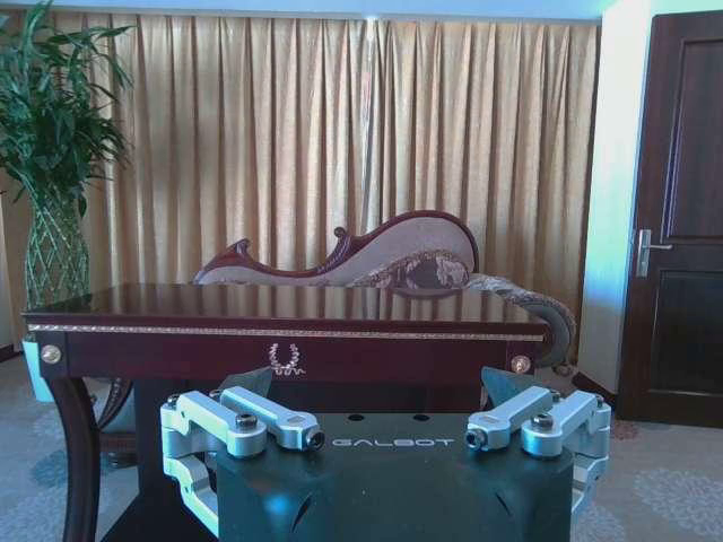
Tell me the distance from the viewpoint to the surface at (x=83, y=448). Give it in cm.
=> That's 108.7 centimeters.
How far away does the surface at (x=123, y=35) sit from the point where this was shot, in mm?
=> That's 2926 millimeters.
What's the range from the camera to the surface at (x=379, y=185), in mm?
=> I'd estimate 3071 millimeters.
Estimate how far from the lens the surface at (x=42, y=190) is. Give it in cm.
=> I'd estimate 235.4 centimeters.
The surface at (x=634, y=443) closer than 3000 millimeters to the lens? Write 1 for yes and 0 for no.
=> 1
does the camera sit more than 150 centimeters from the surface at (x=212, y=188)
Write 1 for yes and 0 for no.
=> 1
